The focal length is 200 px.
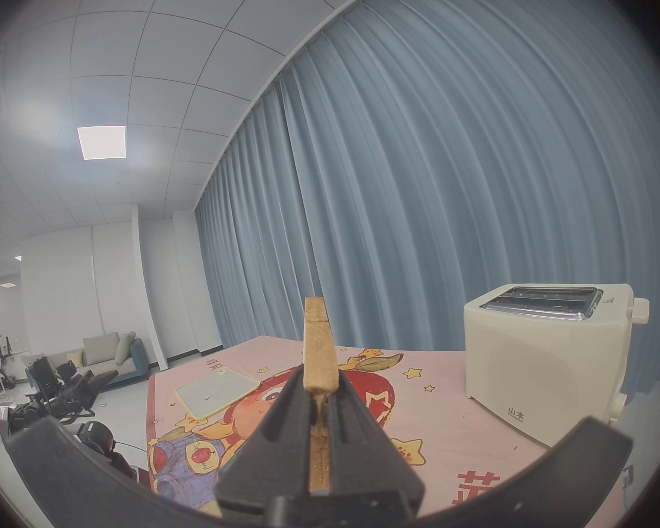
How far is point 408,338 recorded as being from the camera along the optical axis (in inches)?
38.28

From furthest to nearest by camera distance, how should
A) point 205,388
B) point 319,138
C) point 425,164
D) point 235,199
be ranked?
point 235,199, point 319,138, point 425,164, point 205,388

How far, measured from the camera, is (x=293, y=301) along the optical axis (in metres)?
1.539

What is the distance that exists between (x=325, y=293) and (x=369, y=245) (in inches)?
16.80

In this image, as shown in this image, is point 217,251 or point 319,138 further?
point 217,251

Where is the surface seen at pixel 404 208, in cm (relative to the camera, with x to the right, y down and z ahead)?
(35.4, -26.2, 88.4)

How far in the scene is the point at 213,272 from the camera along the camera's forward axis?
296.2 cm

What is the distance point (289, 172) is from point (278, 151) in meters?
0.304

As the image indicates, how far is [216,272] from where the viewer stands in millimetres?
2834

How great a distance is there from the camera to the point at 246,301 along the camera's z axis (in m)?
2.184

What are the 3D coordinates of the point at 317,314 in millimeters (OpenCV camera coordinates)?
(-7, 29, 110)

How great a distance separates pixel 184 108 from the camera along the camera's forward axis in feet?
4.329

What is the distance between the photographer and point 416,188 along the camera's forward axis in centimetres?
86.5

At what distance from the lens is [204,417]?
30.7 cm

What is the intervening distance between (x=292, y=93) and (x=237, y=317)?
8.739 feet

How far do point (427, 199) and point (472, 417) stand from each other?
2.790ft

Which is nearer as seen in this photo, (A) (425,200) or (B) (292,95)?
(A) (425,200)

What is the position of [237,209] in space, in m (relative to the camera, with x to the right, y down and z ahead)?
(-1.051, -0.628, 2.057)

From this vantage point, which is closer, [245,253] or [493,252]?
[493,252]

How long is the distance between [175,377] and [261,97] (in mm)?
2363

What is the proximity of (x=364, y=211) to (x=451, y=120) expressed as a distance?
2.031 feet

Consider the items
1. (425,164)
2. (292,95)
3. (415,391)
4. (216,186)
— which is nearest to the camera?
(415,391)

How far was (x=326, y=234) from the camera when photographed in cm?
124.6
